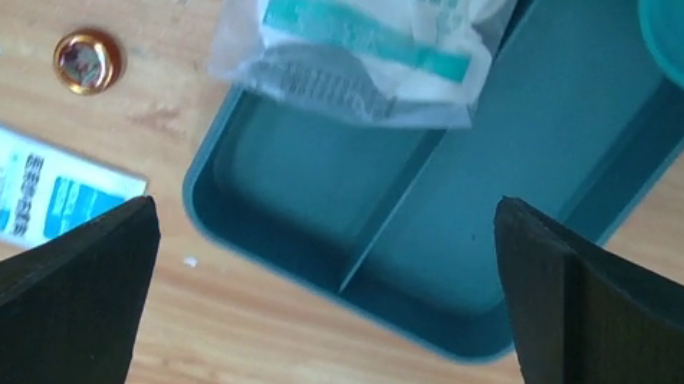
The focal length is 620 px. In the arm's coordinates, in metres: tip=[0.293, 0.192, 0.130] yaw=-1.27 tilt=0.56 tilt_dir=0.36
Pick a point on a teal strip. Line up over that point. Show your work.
Teal strip: pixel (322, 20)
Spot straight below the gripper: (341, 120)
Offset right in the picture ≈ -0.006 m
Offset up in the picture ≈ 0.036 m
Picture right, in the arm's axes = (cos(yaw), sin(yaw)) = (cos(-1.27), sin(-1.27)) = (0.296, -0.955)
Picture up, in the arm's axes = (-sin(yaw), cos(yaw)) = (0.955, 0.296)
Move = offset right * picture right + offset up * picture up = -0.006 * (0.296, -0.955) + 0.036 * (0.955, 0.296) = (0.033, 0.016) m
Goal = tip + move = (0.293, 0.192) + (0.033, 0.016) = (0.326, 0.208) m
Length of the move = sqrt(0.033^2 + 0.016^2) = 0.037 m
Lined up before the move (within 0.02 m)? 0.037 >= 0.02, so no
